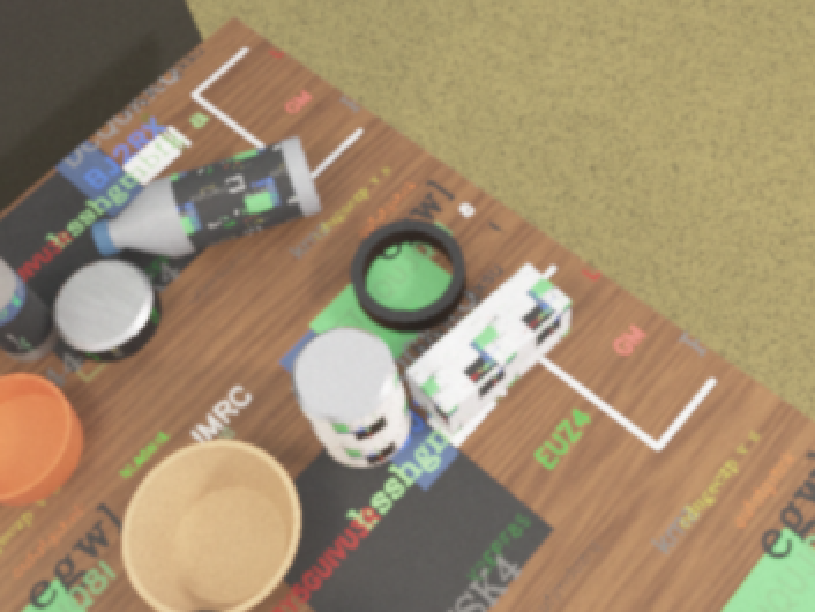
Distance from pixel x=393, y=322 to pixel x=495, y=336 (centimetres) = 9.6
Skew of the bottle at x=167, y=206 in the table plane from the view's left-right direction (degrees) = 17
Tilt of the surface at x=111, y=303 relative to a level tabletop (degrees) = 0
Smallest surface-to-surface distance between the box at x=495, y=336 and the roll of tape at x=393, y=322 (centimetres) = 3.2
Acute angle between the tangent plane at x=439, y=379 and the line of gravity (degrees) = 89
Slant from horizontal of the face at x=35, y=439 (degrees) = 0
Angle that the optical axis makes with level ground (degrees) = 63
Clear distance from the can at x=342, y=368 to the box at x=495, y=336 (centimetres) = 0.7
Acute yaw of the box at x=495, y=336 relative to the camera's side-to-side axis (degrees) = 42
